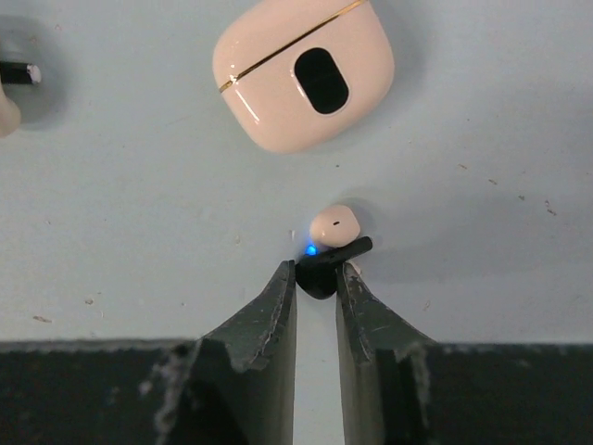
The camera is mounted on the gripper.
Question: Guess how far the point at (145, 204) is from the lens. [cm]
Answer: 14.2

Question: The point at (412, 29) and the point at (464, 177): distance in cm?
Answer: 5.8

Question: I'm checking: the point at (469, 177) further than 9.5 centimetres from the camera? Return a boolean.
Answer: true

